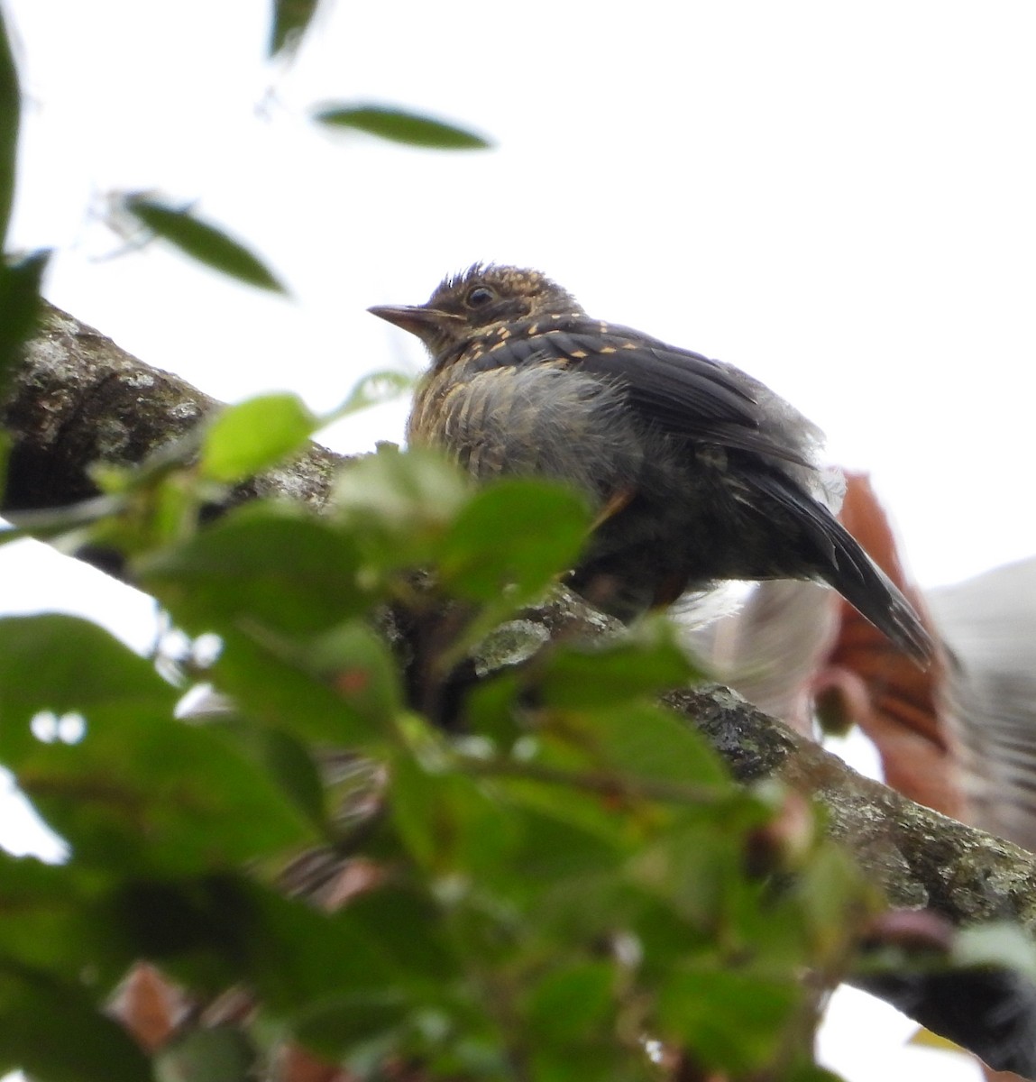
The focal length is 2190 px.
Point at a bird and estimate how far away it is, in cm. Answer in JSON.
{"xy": [637, 449], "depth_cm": 61.8}
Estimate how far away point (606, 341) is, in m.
0.656
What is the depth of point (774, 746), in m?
0.460
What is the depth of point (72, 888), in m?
0.297
